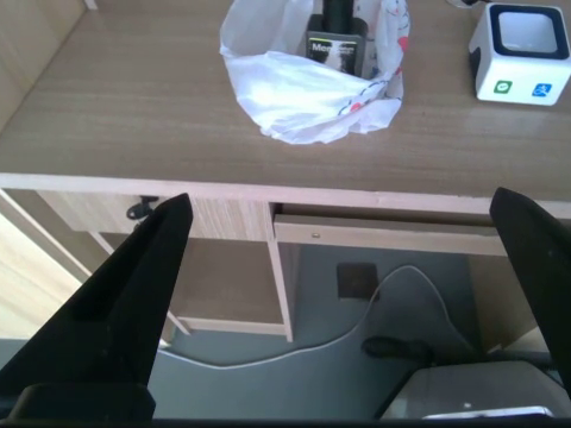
For the point at [403, 92] versus the bag at [303, 89], the deeper object is the point at [403, 92].
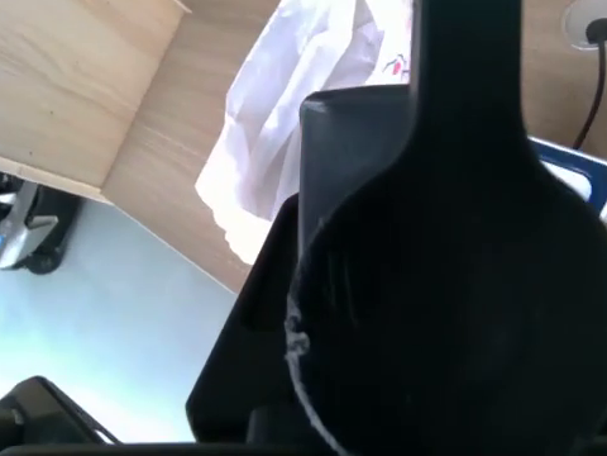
For the point at [177, 321] versus the point at [273, 52], the deeper object is the point at [177, 321].
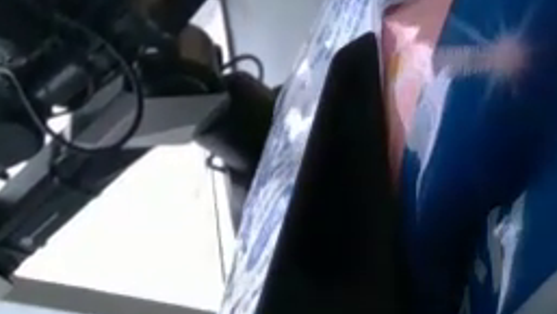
For the point at [29, 193] versus the point at [358, 109], the deeper object is the point at [29, 193].
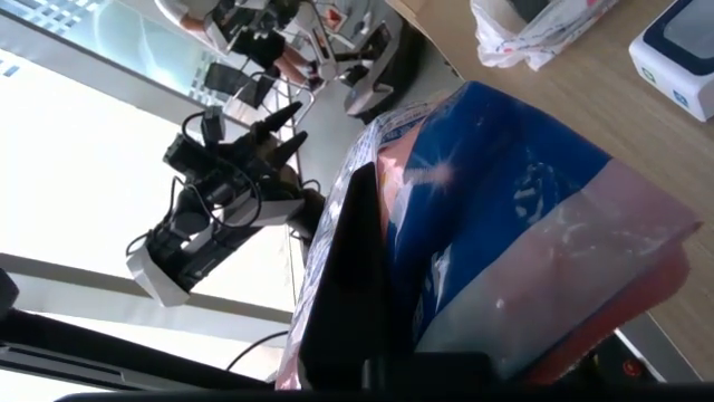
For the pouch at [501, 211] versus the point at [297, 185], the deeper object is the point at [297, 185].
